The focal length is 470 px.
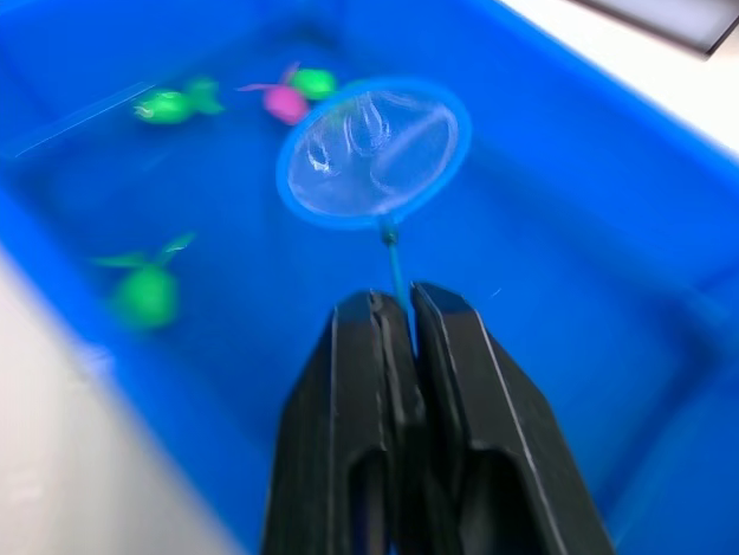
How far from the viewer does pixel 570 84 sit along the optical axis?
0.184 meters

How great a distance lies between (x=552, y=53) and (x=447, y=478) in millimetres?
179

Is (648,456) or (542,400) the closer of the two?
(542,400)

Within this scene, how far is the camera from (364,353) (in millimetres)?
67

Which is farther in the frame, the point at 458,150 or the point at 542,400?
the point at 458,150

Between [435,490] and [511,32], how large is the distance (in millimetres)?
186

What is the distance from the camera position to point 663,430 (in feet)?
0.558

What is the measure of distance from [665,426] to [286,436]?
0.549 feet

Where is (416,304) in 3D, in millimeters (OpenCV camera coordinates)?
(8, 5, 81)

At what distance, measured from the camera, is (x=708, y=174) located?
16.9 centimetres

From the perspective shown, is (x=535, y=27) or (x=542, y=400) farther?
(x=535, y=27)

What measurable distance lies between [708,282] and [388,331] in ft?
0.591

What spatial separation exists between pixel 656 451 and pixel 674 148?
0.112 metres

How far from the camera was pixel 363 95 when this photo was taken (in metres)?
0.188

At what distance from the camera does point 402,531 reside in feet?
0.208

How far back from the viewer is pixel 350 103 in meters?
0.186

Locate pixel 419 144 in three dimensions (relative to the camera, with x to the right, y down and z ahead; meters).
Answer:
(0.019, -0.050, 0.176)

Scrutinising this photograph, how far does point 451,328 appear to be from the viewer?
70 mm

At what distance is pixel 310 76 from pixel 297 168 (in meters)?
0.072

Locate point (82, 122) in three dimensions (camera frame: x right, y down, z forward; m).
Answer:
(-0.133, -0.072, 0.212)

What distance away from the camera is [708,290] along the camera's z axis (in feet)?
0.624
